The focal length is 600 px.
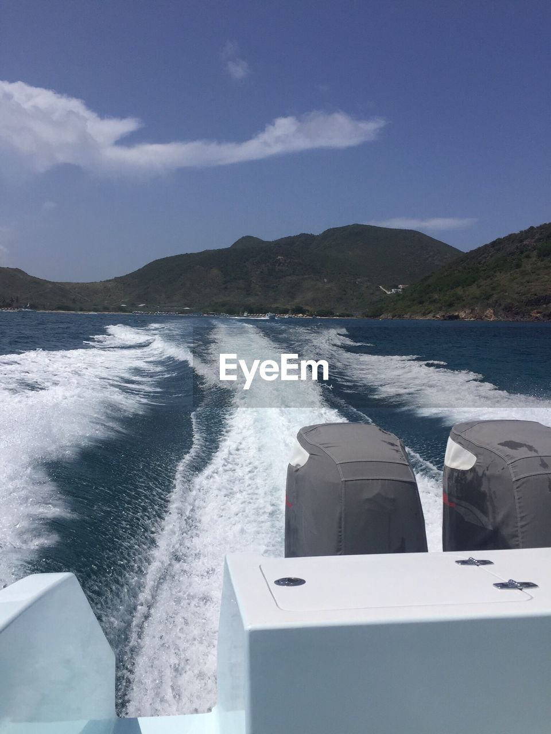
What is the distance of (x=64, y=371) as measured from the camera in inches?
267

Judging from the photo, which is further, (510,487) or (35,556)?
(35,556)

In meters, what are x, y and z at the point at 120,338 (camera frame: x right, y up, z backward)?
(-3.62, 0.67, -13.97)

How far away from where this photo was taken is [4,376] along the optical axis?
596 centimetres

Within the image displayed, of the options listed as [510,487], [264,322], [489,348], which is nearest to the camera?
[510,487]

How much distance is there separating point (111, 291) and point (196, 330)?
122 feet

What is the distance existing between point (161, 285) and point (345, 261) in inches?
849

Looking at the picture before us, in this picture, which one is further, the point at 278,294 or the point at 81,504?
the point at 278,294

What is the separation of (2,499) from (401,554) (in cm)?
230

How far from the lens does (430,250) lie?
68000 mm

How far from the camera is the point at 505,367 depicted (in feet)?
33.0

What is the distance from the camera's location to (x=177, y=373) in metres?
8.38

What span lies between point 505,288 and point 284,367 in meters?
20.8

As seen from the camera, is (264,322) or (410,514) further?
(264,322)

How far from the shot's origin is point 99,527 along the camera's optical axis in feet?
9.45

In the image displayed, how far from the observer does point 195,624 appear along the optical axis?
233 centimetres

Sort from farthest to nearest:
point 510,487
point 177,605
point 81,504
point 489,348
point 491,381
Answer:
1. point 489,348
2. point 491,381
3. point 81,504
4. point 177,605
5. point 510,487

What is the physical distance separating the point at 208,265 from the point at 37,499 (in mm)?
50343

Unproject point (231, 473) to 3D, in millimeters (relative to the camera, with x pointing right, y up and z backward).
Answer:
(-314, -755, -4207)

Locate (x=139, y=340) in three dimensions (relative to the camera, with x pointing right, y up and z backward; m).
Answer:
(-2.97, 0.57, -13.06)

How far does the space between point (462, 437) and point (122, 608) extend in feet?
4.73

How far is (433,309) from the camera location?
29.9 m

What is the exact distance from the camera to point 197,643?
2.22 metres
